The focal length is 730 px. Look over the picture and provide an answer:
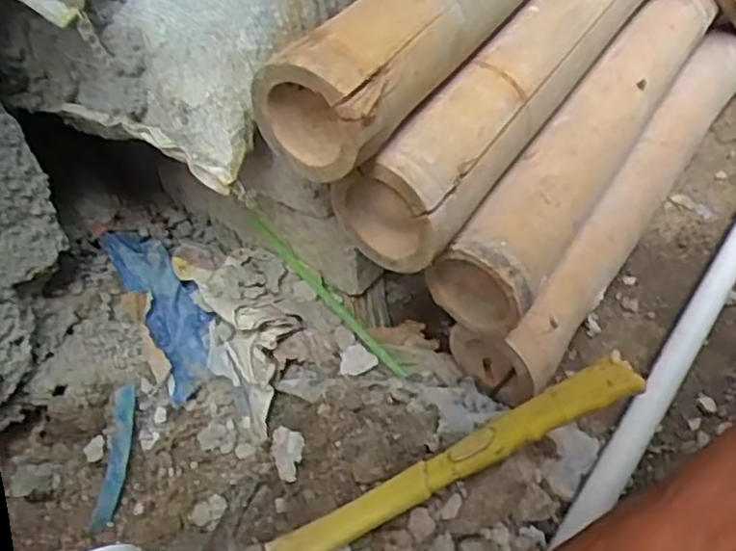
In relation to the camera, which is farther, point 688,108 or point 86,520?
point 688,108

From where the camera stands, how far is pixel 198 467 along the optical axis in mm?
503

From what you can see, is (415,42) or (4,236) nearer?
(415,42)

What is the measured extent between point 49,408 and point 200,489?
125mm

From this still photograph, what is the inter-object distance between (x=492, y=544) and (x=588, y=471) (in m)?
0.084

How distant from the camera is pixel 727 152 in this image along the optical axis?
73.6 centimetres

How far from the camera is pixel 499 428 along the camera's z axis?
41.3 centimetres

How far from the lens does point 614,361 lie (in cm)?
41.2

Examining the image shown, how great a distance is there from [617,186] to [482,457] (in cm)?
25.2

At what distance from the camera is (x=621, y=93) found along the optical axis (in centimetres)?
56.0

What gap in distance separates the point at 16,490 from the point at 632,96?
1.752 feet

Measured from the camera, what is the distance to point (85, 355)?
52.9 cm

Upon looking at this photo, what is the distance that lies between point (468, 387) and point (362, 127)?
0.790 feet

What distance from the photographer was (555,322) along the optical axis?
1.611ft

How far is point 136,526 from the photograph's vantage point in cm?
47.7

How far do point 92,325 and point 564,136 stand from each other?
36.4 cm

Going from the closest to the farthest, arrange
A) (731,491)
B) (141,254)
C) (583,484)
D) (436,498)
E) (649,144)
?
1. (731,491)
2. (436,498)
3. (583,484)
4. (141,254)
5. (649,144)

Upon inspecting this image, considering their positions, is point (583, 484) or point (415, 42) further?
point (583, 484)

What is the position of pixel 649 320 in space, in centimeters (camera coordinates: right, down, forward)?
(22.0, 3.5, 57.4)

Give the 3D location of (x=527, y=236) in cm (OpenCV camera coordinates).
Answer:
(9.6, -2.3, 44.0)

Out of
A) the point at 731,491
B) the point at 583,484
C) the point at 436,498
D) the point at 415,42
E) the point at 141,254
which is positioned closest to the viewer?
the point at 731,491

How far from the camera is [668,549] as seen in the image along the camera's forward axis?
30.2cm

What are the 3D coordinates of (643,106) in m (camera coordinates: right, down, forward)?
(0.213, -0.131, 0.569)
